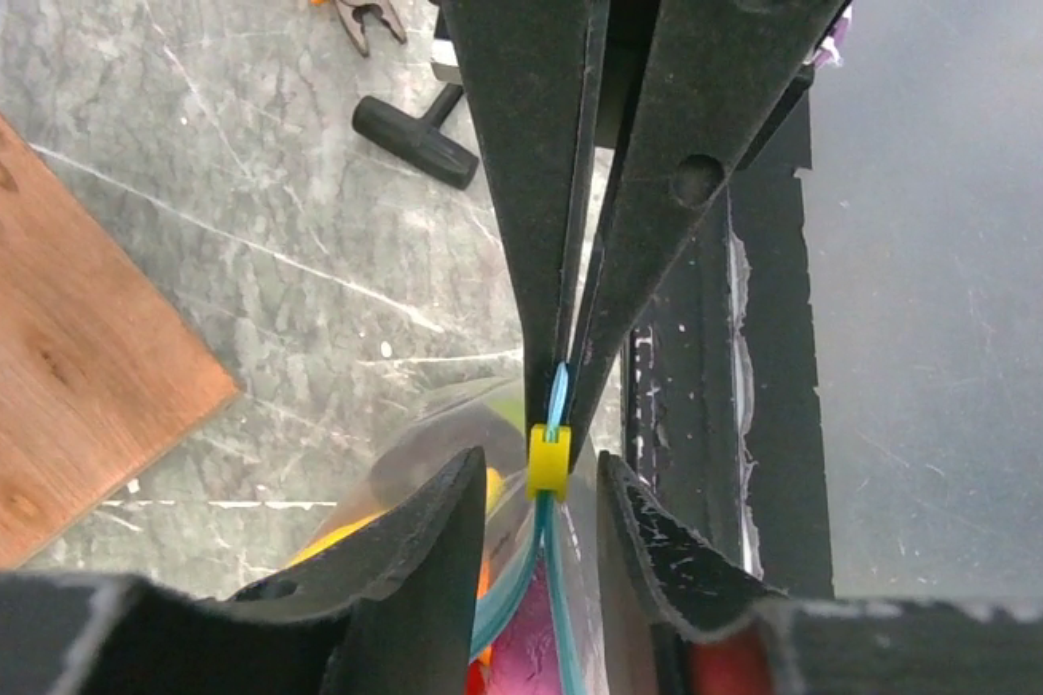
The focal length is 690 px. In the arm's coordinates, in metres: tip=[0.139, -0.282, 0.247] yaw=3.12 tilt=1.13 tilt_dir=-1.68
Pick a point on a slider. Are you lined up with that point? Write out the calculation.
Slider: pixel (546, 463)
Spot straight below the gripper: (542, 467)
Offset right in the picture ≈ -0.001 m
Offset up in the picture ≈ 0.000 m
Picture right, in the arm's axes = (cos(yaw), sin(yaw)) = (cos(3.12), sin(3.12)) = (-1.000, 0.022)
Picture up, in the arm's axes = (-sin(yaw), cos(yaw)) = (-0.022, -1.000)
Move = offset right × picture right + offset up × picture up = -0.001 × (-1.000, 0.022) + 0.000 × (-0.022, -1.000) = (0.001, 0.000) m
New position = tip + move = (0.139, -0.282) + (0.001, 0.000) = (0.140, -0.282) m
Length of the move = √(0.001² + 0.000²) = 0.001 m
Lined up (within 0.02 m)? 0.001 < 0.02, so yes
